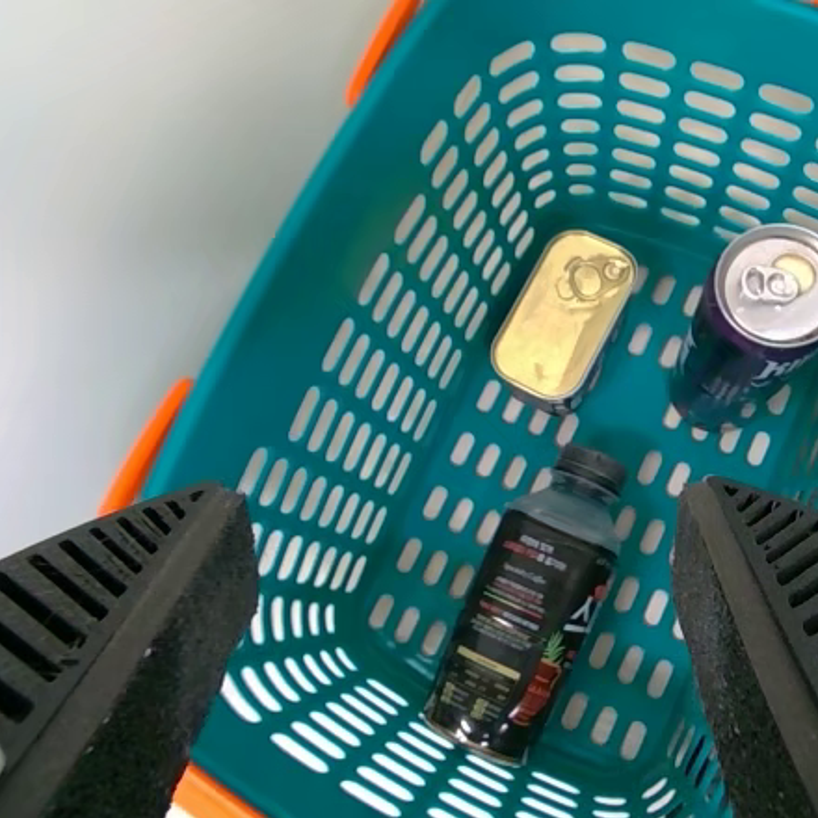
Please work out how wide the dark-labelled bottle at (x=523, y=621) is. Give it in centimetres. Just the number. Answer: 6.1
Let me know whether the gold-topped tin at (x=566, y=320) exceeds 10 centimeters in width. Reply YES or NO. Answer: NO
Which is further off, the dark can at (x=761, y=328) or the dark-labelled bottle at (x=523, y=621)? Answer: dark-labelled bottle
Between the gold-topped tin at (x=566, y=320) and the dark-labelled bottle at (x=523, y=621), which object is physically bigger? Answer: dark-labelled bottle
